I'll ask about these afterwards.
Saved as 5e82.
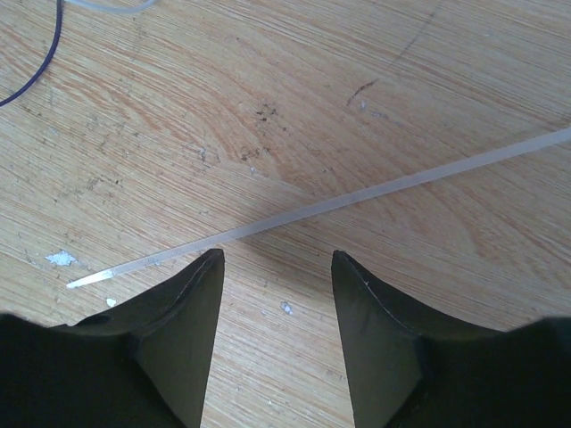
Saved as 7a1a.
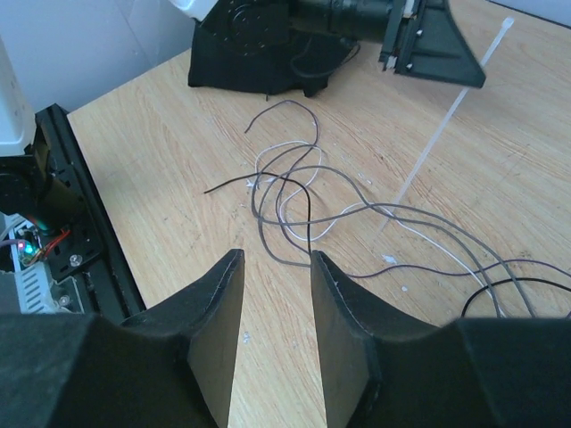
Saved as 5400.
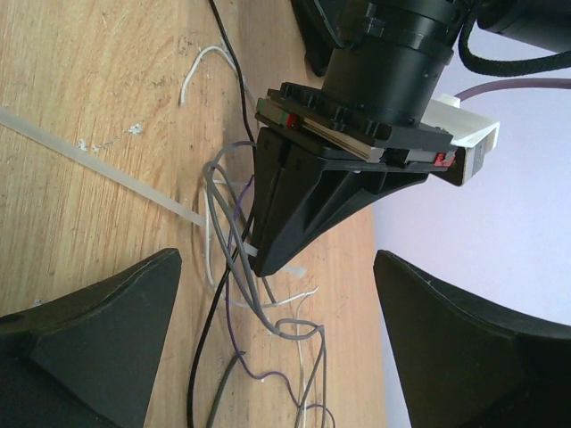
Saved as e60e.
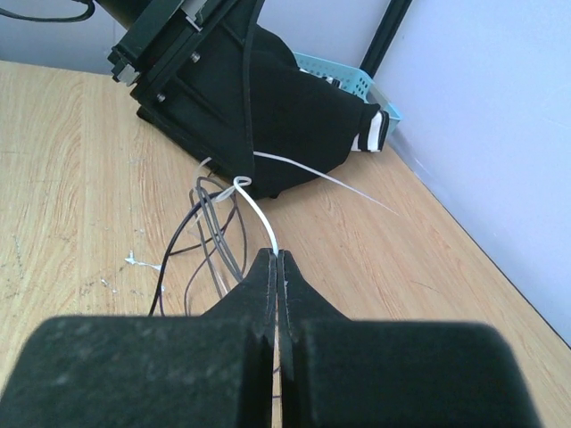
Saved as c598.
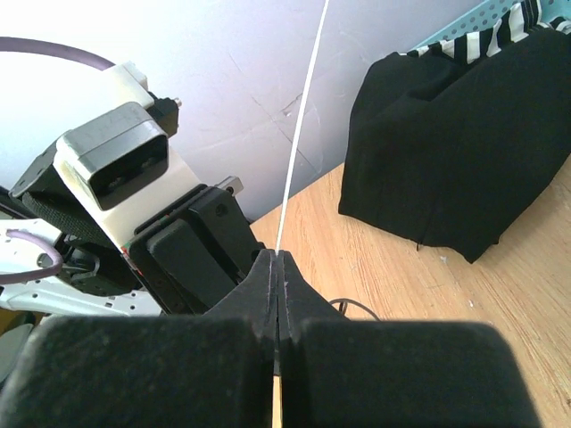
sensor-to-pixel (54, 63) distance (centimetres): 54.1
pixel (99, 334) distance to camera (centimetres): 3.3
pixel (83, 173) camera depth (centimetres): 14.5
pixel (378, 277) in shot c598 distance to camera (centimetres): 48.5
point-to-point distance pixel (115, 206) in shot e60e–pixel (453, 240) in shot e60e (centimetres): 48.7
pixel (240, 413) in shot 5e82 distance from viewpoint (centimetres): 17.8
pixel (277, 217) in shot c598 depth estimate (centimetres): 71.1
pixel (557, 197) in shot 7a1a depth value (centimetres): 37.1
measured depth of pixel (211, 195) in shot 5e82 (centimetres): 16.7
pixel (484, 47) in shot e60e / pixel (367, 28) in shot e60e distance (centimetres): 26.8
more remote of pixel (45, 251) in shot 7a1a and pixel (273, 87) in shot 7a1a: pixel (273, 87) in shot 7a1a
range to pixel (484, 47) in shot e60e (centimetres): 58.1
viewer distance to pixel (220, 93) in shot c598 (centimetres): 61.6
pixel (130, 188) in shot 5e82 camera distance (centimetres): 17.2
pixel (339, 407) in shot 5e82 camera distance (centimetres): 17.0
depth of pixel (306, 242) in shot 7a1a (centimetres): 40.0
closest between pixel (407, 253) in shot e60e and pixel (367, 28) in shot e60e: pixel (407, 253) in shot e60e
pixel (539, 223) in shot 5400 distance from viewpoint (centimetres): 60.1
